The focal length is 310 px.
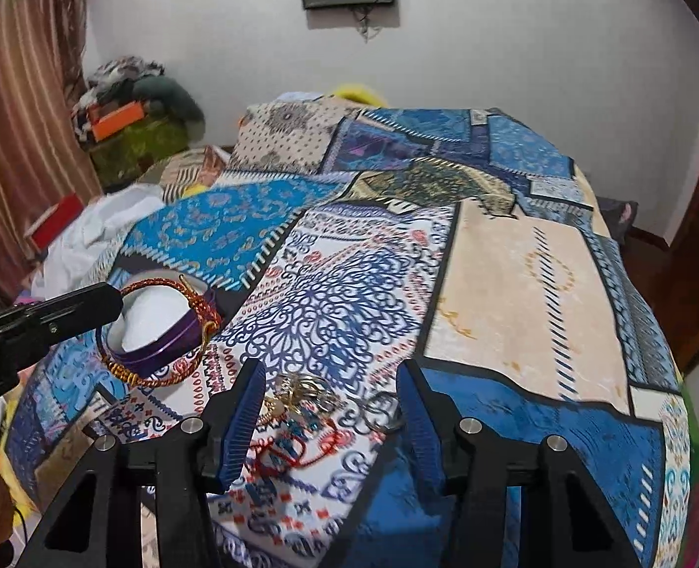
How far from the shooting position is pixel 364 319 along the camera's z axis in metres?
0.183

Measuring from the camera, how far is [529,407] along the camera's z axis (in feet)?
0.450

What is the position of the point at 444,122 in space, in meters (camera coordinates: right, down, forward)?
(0.244, -0.405, 0.670)

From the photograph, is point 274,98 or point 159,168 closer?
point 159,168

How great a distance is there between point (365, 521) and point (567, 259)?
29.5 cm

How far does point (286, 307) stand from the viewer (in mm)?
193

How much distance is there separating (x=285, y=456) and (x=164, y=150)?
5.807 feet

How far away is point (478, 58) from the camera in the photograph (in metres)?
0.985

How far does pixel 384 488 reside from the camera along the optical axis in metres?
0.106

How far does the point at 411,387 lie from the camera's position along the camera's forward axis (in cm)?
10.1

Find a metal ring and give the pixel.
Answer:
(379, 409)

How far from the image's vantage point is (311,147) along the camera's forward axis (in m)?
0.565

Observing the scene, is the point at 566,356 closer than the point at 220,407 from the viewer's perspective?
No

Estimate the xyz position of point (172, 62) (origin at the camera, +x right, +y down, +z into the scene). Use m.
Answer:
(-0.972, -1.282, 1.174)

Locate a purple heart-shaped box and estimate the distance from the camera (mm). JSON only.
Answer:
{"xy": [152, 326], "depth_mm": 207}

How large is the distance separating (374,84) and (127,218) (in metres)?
1.173

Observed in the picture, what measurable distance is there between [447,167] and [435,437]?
17.81 inches

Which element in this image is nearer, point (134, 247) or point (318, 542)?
point (318, 542)

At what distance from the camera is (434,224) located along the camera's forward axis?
0.825ft
